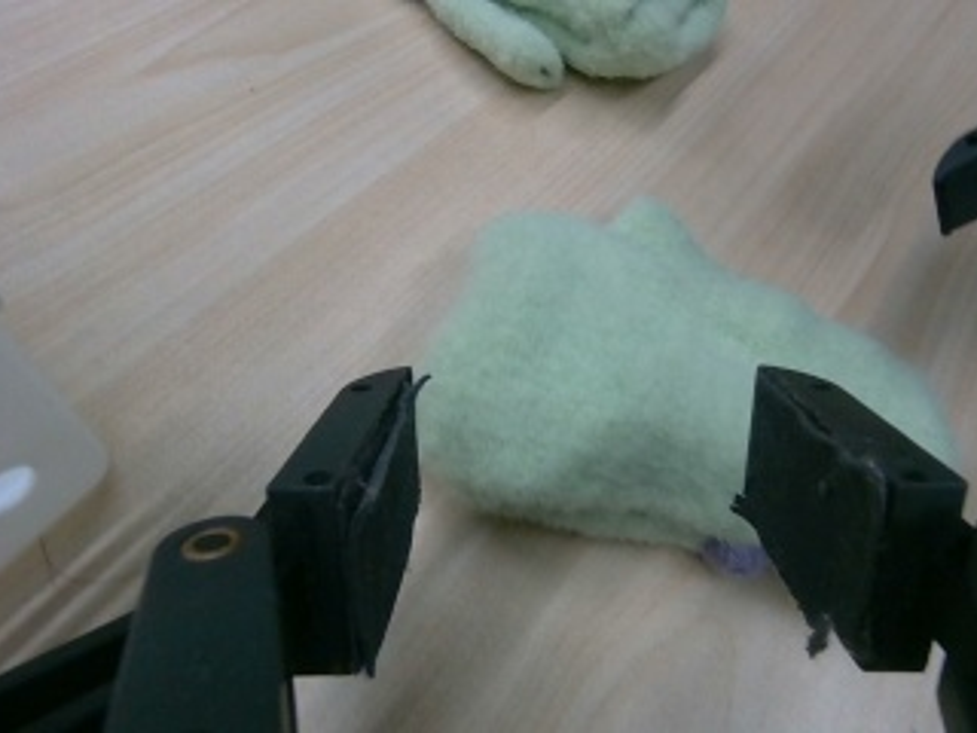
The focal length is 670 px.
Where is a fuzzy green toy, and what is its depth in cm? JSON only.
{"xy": [621, 38], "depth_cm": 18.3}
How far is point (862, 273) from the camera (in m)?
0.186
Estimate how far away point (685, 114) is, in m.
0.206
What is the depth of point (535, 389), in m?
0.120
